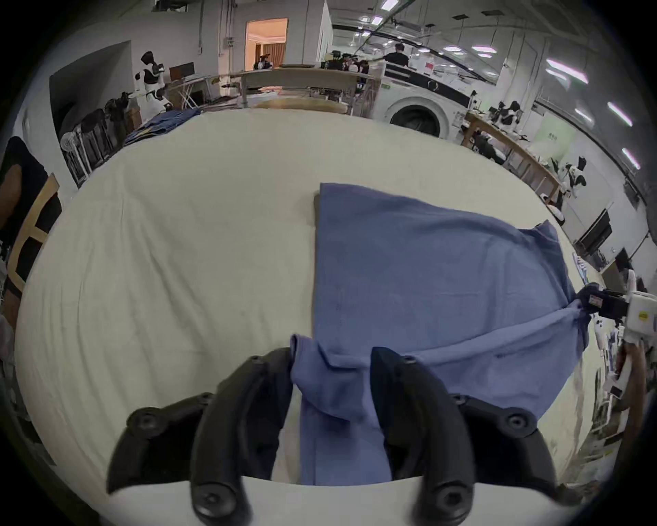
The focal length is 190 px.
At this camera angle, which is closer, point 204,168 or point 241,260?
point 241,260

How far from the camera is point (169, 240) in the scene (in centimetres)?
17.4

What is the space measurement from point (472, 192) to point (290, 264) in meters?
0.45

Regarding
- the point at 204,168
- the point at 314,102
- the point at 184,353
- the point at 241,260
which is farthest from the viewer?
the point at 314,102

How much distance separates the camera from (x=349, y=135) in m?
0.43

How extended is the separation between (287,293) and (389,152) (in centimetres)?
40.9

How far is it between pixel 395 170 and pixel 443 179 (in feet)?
0.43

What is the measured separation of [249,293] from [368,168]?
291 millimetres

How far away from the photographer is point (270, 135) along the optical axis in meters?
0.38

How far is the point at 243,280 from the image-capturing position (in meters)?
0.16

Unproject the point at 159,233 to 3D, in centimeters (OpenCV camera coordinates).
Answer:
(-20.6, -3.6, 17.8)

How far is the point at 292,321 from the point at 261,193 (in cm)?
17.3

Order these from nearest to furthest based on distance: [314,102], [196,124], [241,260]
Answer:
[241,260] → [196,124] → [314,102]

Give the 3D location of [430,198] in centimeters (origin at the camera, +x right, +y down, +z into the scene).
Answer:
(17.5, -11.1, 29.5)

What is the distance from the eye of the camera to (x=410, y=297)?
0.18 metres

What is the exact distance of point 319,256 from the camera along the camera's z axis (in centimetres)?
19.2

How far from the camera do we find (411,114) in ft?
2.96

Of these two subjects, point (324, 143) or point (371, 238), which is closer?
point (371, 238)

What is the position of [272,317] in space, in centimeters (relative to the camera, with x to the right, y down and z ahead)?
(-4.5, 4.4, 15.0)

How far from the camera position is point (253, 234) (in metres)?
0.20

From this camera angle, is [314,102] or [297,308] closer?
[297,308]

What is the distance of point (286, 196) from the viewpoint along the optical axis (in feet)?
0.79

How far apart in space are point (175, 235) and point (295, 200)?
15.4cm
